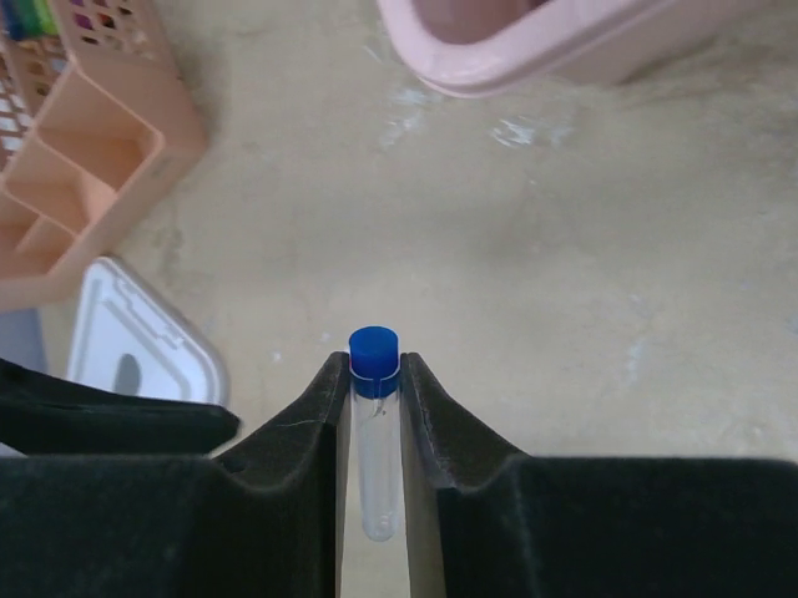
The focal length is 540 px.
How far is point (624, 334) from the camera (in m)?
0.277
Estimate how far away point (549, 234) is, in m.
0.291
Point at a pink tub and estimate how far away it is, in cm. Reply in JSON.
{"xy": [475, 44], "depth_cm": 15.2}
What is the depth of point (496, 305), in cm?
31.4
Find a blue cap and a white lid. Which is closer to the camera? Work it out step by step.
Blue cap: at (373, 341), depth ≈ 14.2 cm
White lid: at (141, 355), depth ≈ 50.9 cm
Comparison: 14.2 < 50.9
Closer: blue cap
